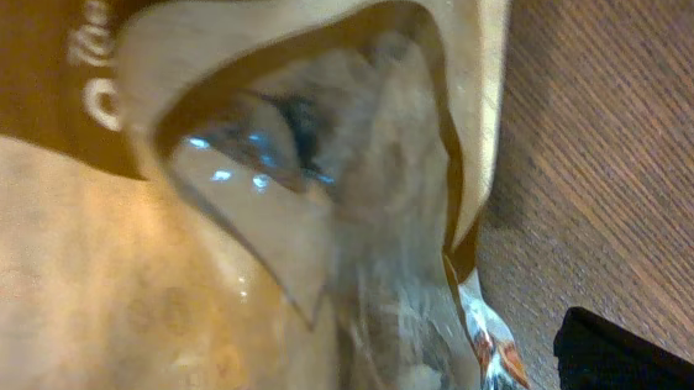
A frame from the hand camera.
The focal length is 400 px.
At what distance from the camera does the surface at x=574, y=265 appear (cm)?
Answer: 11.7
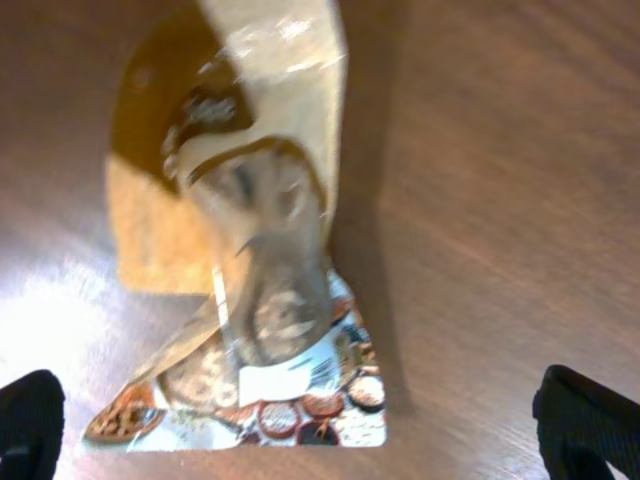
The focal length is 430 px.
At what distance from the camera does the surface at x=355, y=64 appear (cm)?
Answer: 21.0
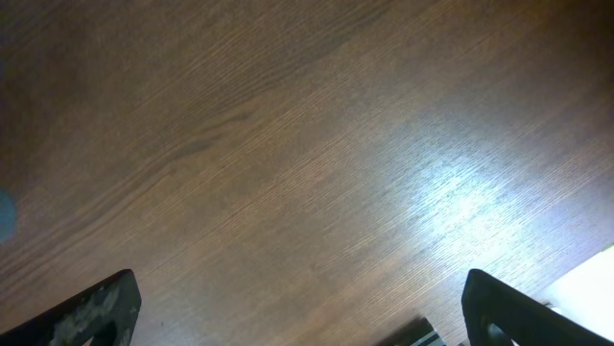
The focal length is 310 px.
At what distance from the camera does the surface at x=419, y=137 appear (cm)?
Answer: 33.2
